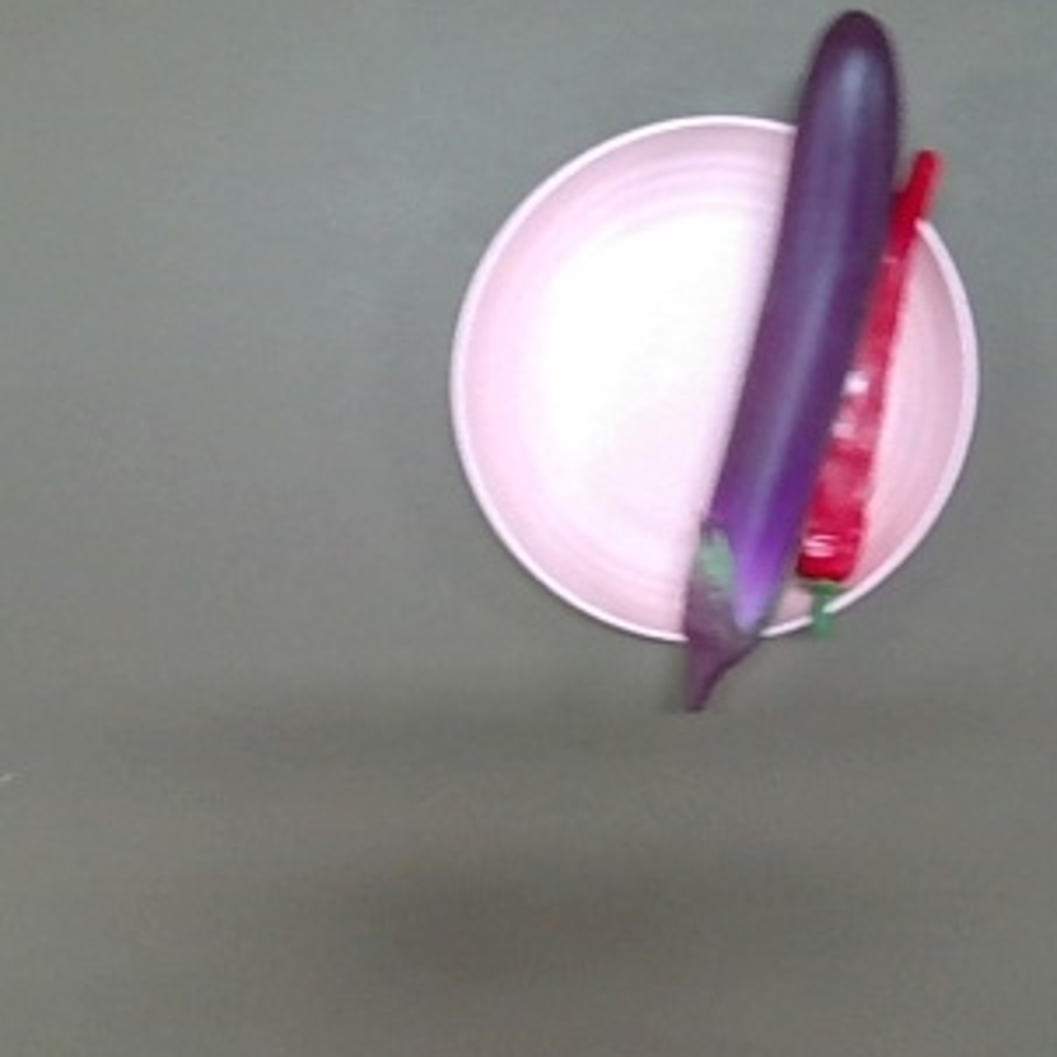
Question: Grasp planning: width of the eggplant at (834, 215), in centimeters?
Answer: Around 3.5 centimeters across.

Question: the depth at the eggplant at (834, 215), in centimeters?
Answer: It's about 47.6 centimeters away.

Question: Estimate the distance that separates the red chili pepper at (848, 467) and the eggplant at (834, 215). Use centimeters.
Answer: Roughly 9.2 centimeters in a straight line.

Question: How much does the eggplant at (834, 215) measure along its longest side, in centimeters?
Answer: 23.2 centimeters, roughly.

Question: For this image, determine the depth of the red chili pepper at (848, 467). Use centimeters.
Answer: 51.2 centimeters from the camera.

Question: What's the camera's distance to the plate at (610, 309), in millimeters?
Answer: Close to 530 millimeters.

